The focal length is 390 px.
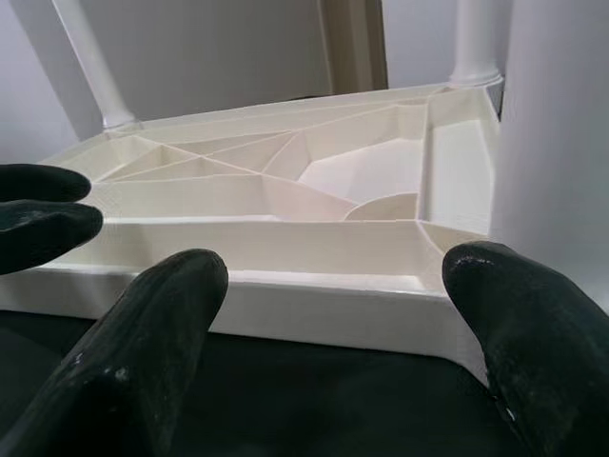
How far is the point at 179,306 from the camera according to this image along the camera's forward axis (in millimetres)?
73

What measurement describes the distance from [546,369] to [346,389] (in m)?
0.09

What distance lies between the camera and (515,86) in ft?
0.31

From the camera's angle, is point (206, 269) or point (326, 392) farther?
point (326, 392)

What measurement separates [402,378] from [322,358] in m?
0.03

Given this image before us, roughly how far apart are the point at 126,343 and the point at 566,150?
0.10 meters

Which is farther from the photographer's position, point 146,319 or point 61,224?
point 61,224

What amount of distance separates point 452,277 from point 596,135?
0.04 metres

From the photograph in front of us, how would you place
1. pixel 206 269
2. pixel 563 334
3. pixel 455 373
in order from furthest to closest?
pixel 455 373 > pixel 206 269 > pixel 563 334

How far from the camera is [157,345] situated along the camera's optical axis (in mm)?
64

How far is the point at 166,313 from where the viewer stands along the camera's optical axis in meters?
0.07

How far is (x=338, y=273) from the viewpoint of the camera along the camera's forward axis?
0.16 meters

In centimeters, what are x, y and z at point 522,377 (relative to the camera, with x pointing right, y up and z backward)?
(3.9, -2.7, -6.7)

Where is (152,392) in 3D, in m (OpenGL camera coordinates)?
(-0.024, -0.027, -0.062)

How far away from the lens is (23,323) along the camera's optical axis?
0.725 feet

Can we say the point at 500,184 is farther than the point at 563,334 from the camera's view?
Yes

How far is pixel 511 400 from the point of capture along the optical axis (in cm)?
7.0

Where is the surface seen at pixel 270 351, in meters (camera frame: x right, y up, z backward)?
(-0.013, -0.052, -0.157)

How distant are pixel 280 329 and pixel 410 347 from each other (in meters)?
0.05

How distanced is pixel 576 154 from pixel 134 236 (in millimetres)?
183

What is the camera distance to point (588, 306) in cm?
6.6

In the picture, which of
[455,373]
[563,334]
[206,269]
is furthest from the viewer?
[455,373]

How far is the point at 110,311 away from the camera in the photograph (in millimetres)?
68
